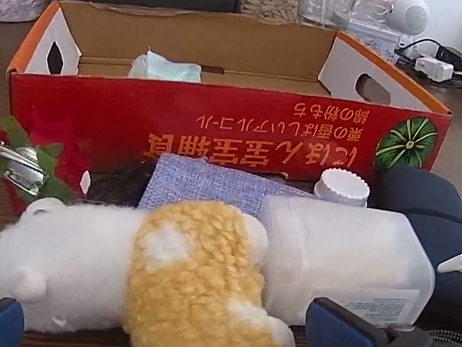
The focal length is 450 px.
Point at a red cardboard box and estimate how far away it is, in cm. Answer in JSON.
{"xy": [229, 133], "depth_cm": 28.8}
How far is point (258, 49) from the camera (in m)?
0.49
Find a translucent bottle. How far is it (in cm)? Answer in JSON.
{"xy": [345, 264], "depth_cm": 19.1}
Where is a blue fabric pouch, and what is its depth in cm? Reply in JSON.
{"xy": [199, 180], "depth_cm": 26.9}
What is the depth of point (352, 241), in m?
0.20
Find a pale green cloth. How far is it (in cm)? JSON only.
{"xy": [166, 67], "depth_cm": 33.0}
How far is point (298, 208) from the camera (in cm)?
21.7
